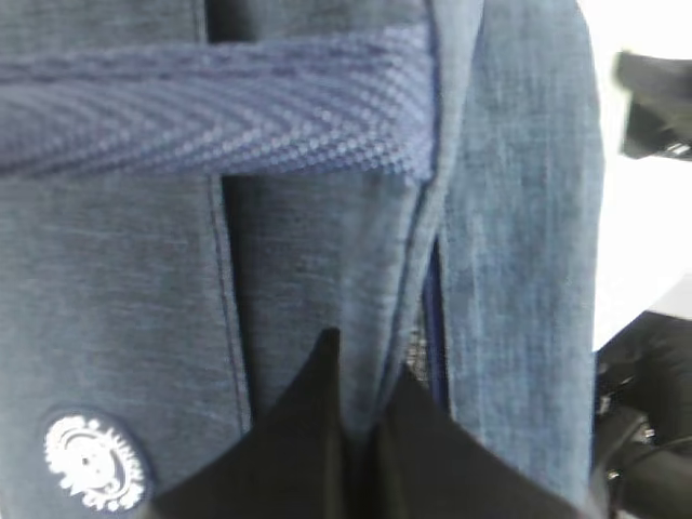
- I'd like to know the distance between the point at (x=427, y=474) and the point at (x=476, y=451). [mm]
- 11 millimetres
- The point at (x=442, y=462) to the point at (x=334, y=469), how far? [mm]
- 14 millimetres
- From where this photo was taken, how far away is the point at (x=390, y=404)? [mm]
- 86 millimetres
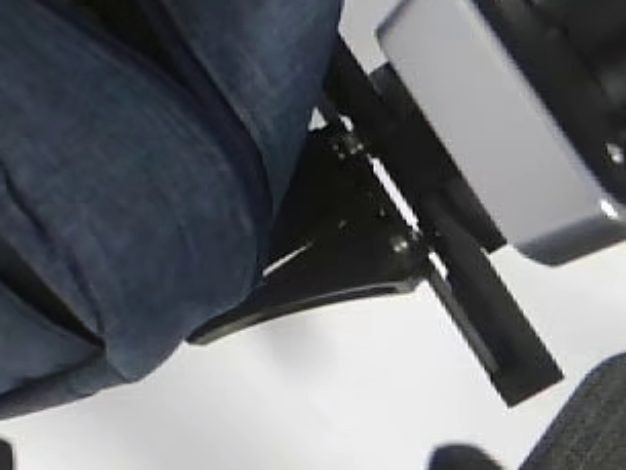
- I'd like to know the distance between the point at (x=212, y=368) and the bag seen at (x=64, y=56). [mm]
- 238 millimetres
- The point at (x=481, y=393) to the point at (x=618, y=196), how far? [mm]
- 228 millimetres
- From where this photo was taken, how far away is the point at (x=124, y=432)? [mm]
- 384 millimetres
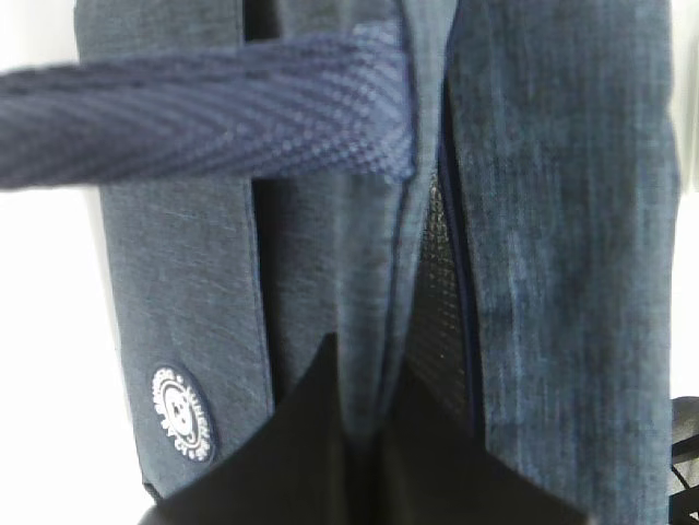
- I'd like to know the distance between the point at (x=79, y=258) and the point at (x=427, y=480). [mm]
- 259 millimetres
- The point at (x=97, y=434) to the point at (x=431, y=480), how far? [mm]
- 280 millimetres
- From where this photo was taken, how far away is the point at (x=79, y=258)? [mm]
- 278 millimetres
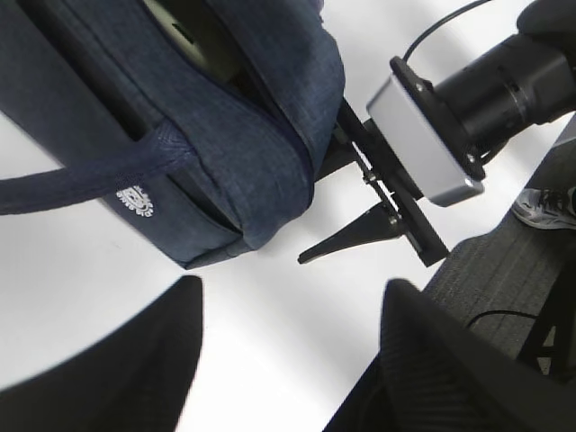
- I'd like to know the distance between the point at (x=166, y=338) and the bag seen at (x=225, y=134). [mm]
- 103 millimetres
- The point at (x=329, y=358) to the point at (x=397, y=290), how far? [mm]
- 302 millimetres
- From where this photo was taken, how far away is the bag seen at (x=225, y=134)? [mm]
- 179 millimetres
